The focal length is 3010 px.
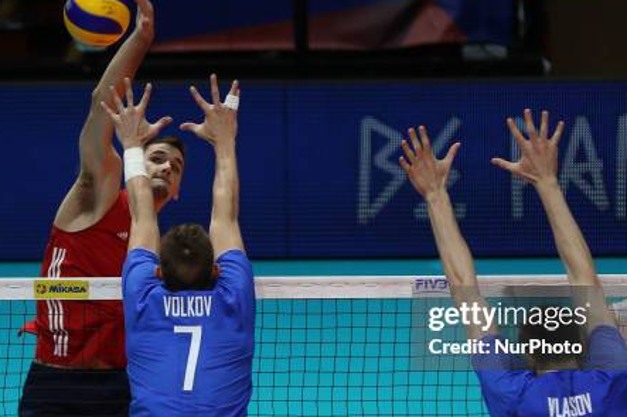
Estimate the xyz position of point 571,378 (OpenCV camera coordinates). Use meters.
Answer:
(0.94, 0.62, 11.02)

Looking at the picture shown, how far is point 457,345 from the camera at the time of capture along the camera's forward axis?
1515 cm

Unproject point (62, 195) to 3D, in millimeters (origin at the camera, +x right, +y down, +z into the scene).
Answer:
(-3126, -159, 37556)

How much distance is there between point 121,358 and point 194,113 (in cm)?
2166

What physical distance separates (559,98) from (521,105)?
1.54 ft

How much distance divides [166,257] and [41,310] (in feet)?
10.5

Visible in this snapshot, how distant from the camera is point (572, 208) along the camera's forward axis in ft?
119

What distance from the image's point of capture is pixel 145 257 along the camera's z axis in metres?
12.5

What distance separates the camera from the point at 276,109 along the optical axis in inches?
1450

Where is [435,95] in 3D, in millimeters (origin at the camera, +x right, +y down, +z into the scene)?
(1481, -1378, 36596)

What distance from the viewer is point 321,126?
121ft

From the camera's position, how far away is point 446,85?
36.6m

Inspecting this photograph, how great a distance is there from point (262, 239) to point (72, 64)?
3.90 meters

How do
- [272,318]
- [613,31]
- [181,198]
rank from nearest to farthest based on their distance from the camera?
[272,318] → [181,198] → [613,31]

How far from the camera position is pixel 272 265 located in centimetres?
3659

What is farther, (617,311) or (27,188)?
(27,188)

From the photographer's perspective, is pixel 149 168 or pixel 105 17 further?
pixel 105 17

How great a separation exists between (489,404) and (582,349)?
77cm

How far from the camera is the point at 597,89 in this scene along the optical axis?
3636cm

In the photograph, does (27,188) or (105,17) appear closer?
(105,17)

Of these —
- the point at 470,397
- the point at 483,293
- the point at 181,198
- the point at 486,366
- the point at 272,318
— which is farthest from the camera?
the point at 181,198

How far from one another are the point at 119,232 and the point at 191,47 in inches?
991

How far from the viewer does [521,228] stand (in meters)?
36.6
